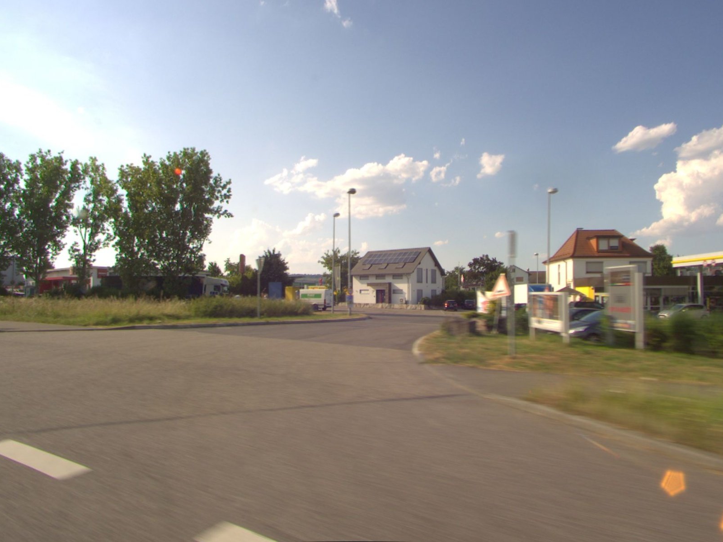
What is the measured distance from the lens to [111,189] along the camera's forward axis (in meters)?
49.0

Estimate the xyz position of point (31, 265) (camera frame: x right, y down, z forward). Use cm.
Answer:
(-3791, -64, 5029)

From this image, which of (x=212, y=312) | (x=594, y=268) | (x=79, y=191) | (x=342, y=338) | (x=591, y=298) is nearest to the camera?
(x=342, y=338)

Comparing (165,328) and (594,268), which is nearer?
(165,328)

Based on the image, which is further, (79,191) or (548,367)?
(79,191)

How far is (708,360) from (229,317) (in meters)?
19.4

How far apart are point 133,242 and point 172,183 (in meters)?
9.30

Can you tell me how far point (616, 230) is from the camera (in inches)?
2225

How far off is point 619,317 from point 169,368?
10.3 metres

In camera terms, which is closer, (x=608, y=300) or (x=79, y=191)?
(x=608, y=300)

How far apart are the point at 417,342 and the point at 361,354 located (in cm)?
273

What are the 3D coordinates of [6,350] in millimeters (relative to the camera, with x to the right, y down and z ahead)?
(-8577, 1843, 10518)

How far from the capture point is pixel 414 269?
6886cm

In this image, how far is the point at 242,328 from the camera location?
690 inches

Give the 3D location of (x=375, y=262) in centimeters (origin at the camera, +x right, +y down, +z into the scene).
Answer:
(233, -134, 7506)

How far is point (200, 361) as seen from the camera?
363 inches

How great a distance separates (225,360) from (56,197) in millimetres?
63107

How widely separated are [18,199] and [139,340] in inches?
1997

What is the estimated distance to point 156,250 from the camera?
48.8m

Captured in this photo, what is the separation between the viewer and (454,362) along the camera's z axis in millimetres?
9144

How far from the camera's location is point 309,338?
1407cm

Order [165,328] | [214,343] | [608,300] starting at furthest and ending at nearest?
[165,328]
[214,343]
[608,300]

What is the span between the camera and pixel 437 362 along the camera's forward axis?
933 centimetres
